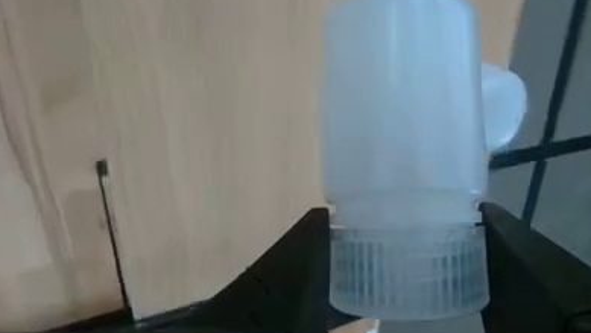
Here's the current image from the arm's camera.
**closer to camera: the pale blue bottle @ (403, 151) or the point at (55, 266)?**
It looks like the pale blue bottle @ (403, 151) is nearer.

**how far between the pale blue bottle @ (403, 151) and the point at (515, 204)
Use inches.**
They're about 80.3 in apart.

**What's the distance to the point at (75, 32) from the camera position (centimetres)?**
Maybe 29.5 cm.

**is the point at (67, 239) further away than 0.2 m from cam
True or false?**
True

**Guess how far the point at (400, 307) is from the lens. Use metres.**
It's about 0.087 m away.

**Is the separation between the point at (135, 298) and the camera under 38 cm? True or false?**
True

